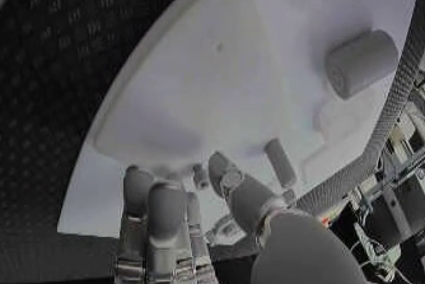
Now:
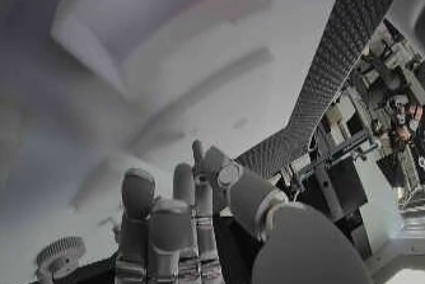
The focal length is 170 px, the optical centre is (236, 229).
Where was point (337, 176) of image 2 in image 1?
[404, 195]
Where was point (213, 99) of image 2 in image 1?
[338, 144]
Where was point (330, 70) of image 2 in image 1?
[388, 117]
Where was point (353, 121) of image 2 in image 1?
[414, 138]
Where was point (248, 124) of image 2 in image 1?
[346, 154]
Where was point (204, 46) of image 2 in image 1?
[342, 125]
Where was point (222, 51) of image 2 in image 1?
[346, 125]
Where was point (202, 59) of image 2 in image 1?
[340, 129]
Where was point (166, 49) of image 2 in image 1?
[333, 127]
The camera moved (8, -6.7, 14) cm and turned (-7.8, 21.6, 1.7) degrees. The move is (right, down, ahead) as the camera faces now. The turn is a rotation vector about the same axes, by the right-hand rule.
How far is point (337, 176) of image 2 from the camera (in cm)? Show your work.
Match in image 1: (404, 195)
Lens distortion: too large to triangulate
Depth by eye ≈ 109.8 cm
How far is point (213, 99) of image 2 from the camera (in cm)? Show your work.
Match in image 1: (338, 144)
Lens distortion: too large to triangulate
Depth by eye ≈ 10.5 cm
